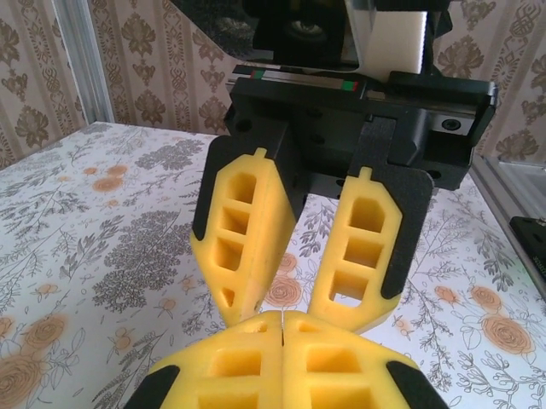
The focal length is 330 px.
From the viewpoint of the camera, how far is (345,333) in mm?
75

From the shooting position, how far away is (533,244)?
1.255 ft

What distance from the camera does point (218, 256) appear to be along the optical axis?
118 millimetres

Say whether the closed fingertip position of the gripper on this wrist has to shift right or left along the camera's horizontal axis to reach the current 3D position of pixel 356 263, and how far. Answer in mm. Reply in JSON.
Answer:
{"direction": "right", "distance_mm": 23}

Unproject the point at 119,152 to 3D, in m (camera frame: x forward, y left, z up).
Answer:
(0.553, 0.261, 0.087)

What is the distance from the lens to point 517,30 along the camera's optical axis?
1.627ft

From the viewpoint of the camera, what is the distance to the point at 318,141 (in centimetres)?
12.9

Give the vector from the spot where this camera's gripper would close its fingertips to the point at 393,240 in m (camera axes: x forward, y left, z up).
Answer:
(0.006, -0.033, 0.024)

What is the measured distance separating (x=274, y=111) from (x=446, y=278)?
0.304 m

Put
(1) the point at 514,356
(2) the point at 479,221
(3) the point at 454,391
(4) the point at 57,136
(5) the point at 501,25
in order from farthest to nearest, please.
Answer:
(4) the point at 57,136
(5) the point at 501,25
(2) the point at 479,221
(1) the point at 514,356
(3) the point at 454,391

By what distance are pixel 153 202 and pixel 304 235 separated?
0.671 ft

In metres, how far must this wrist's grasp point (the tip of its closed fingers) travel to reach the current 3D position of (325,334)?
0.021

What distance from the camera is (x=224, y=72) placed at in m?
0.619

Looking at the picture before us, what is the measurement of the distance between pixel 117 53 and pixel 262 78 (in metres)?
0.647

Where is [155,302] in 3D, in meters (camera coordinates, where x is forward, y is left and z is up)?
(0.303, 0.110, -0.090)

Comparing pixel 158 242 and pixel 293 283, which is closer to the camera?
pixel 293 283

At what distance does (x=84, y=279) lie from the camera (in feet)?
1.054

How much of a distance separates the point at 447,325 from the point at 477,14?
0.467 metres

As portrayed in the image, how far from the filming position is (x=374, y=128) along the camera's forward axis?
0.107 meters

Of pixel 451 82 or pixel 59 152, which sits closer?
pixel 451 82

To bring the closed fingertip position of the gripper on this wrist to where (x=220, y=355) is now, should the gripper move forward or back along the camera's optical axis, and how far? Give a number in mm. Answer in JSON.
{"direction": "back", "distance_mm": 23}

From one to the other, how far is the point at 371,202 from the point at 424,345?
0.231 m

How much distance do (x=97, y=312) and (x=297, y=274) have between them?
7.36 inches

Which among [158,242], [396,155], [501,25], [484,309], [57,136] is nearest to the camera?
[396,155]

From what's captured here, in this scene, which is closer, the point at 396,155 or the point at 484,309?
the point at 396,155

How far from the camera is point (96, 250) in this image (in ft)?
1.166

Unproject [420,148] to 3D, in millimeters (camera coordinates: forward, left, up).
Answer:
(103, -45, 18)
